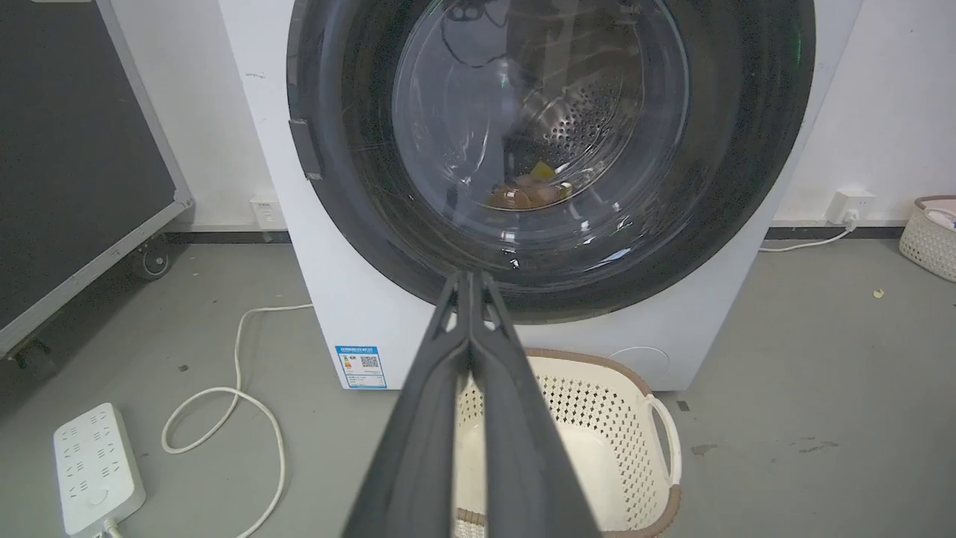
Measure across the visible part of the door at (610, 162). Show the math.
True size: about 47.1 cm
Edge pixels: (318, 162), (783, 162)
Size in pixels = 783 - 318 = 465 px
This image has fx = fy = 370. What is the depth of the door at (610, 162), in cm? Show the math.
Depth = focal length * true size / size in pixels = 370 * 47.1 / 465 = 37.5 cm
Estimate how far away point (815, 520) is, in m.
0.479
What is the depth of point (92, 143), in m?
0.762
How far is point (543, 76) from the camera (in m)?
0.385
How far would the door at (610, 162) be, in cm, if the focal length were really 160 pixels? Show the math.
Depth = focal length * true size / size in pixels = 160 * 47.1 / 465 = 16.2 cm
